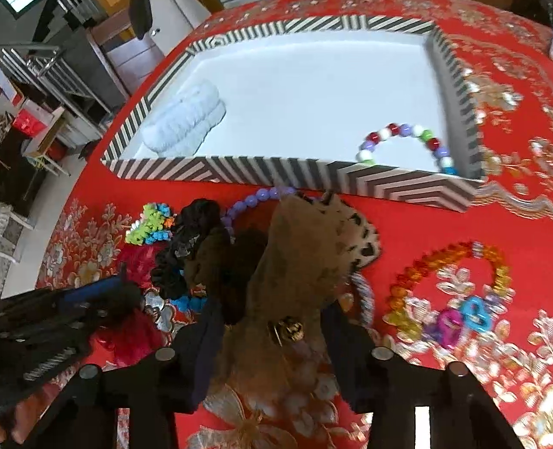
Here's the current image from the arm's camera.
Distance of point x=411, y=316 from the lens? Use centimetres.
12.7 cm, roughly.
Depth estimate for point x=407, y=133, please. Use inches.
6.7 in from the camera.
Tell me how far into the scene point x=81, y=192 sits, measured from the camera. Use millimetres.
I'd estimate 289 mm.
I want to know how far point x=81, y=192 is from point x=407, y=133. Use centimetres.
About 38.0 cm apart.
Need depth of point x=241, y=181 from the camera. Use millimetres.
192 mm or so.
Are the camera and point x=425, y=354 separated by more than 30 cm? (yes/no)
No.
